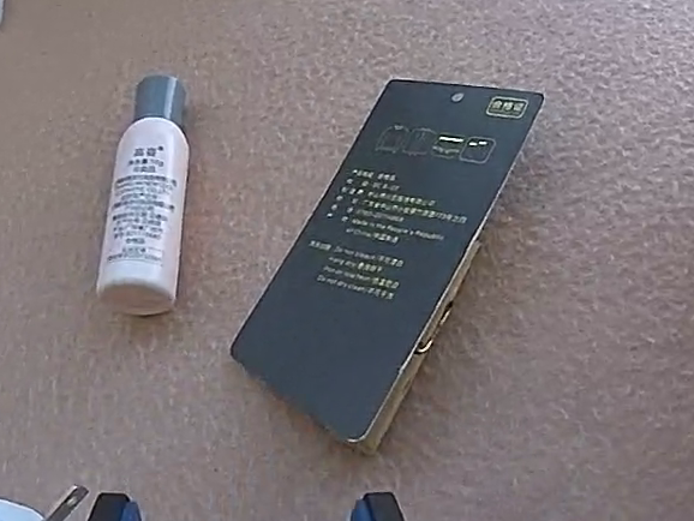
To swap the black card at (x=390, y=261) and the white bottle at (x=147, y=201), which way should someone at the camera slide the black card at (x=390, y=261), right or left? left
Imagine wiping the image blank with a sideways stroke beginning at the right border. Does the white bottle at (x=147, y=201) vanish ahead of the centre point? no
